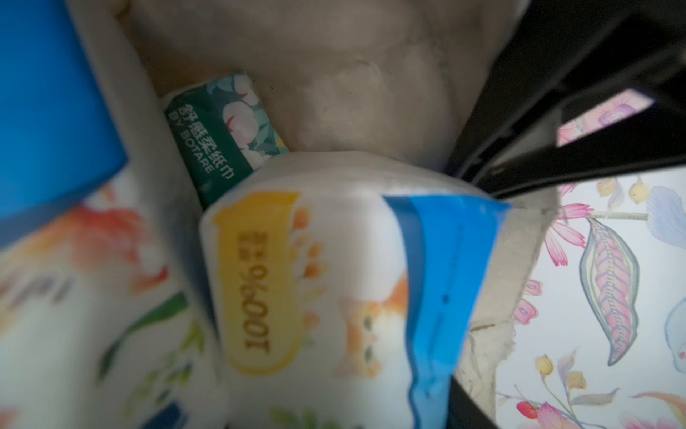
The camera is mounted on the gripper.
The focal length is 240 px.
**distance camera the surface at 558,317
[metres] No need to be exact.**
0.33 m

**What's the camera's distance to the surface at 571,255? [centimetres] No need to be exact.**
33 cm

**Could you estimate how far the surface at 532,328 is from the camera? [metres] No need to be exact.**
0.35 m

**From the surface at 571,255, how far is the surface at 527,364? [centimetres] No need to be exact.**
16 cm

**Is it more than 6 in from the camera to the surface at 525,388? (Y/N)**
Y

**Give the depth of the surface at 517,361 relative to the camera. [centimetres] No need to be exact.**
35 cm

